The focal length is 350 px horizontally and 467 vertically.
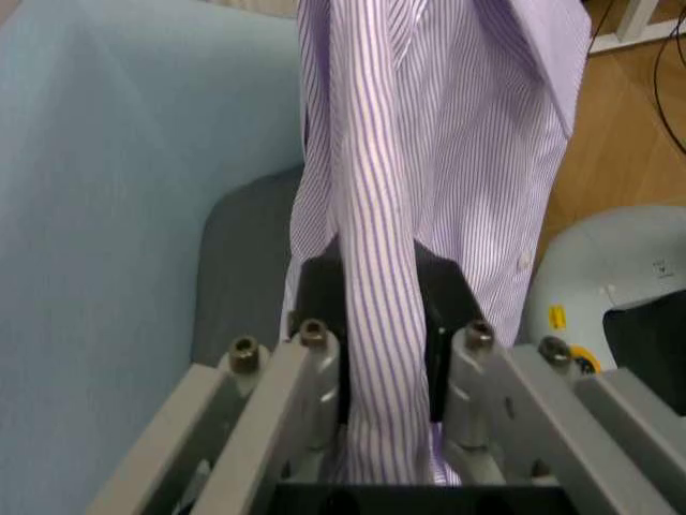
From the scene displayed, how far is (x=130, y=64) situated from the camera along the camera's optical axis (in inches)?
22.24

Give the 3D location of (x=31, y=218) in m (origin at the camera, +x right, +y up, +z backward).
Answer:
(-0.362, 0.037, -0.406)

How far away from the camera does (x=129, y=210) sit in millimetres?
553

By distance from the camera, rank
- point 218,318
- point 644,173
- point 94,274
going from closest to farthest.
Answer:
point 94,274, point 218,318, point 644,173

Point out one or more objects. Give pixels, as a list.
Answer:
- shirt [375, 310]

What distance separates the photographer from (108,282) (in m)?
0.50

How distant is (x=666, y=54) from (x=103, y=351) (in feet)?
6.01

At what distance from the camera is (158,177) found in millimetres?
634

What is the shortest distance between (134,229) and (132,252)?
0.103ft

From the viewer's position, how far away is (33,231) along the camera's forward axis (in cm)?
40.6

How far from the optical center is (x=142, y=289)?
0.56m

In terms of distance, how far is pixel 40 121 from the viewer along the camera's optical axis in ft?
1.45

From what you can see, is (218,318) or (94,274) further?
(218,318)

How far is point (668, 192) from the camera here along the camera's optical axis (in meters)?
1.08

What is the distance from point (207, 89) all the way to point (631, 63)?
4.943 ft

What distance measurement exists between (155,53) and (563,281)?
883mm

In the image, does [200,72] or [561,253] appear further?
[561,253]

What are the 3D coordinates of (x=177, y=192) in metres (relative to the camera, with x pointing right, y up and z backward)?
(-0.326, 0.102, -0.696)
